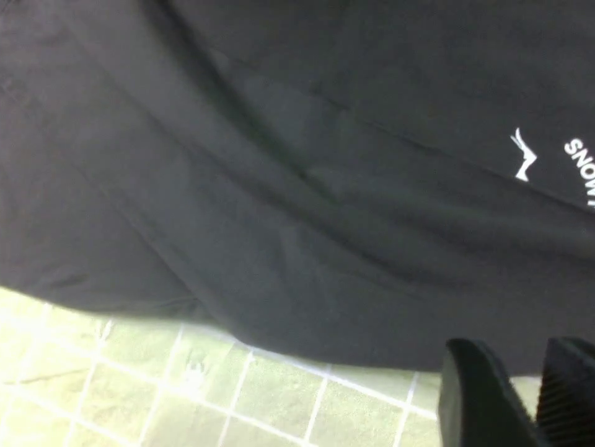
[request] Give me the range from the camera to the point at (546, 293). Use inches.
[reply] Looks like 12.1 inches.
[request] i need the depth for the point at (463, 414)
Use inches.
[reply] It's about 3.3 inches away.
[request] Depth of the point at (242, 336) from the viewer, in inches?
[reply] About 13.5 inches from the camera.
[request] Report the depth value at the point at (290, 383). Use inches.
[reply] It's about 13.1 inches away.
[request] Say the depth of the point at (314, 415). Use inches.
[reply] Depth: 12.8 inches.
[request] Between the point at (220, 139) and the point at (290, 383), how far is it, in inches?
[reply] I'd say 6.2 inches.
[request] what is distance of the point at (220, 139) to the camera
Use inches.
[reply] Roughly 14.3 inches from the viewpoint.
